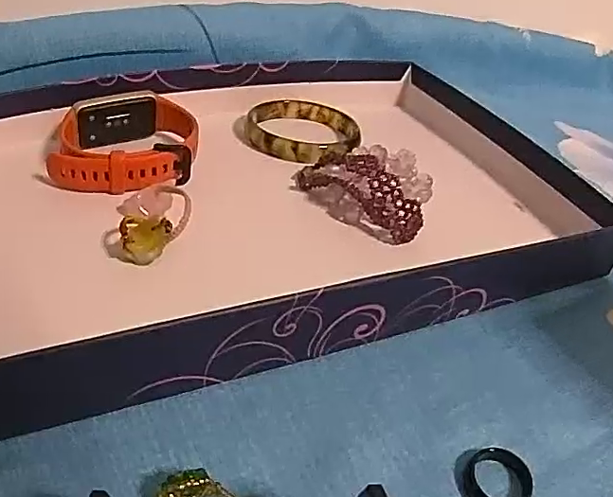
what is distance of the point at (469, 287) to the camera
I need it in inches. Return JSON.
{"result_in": 7.9}
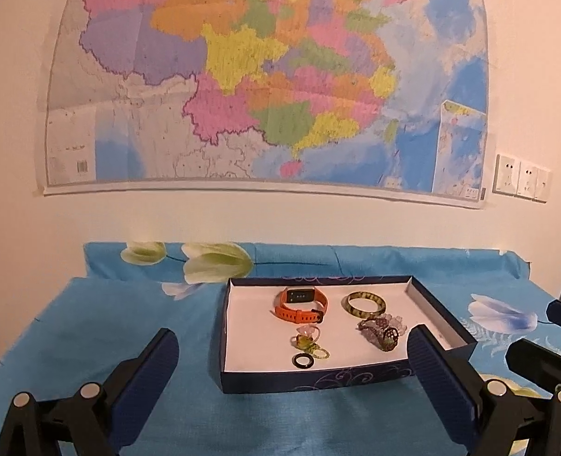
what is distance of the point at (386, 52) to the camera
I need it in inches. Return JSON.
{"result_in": 16.2}
